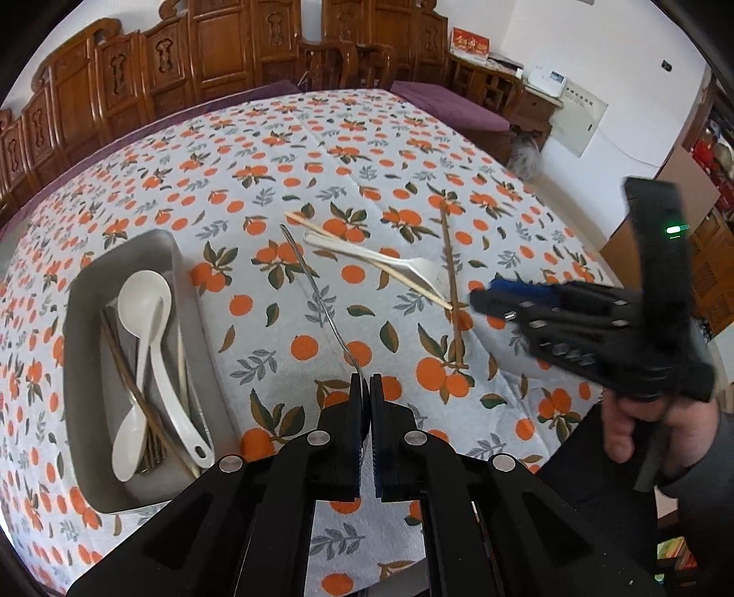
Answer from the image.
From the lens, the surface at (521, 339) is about 238 millimetres away.
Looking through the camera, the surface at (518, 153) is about 1334 millimetres away.
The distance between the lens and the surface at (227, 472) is 61 millimetres.
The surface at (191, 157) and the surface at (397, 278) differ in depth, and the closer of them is the surface at (397, 278).
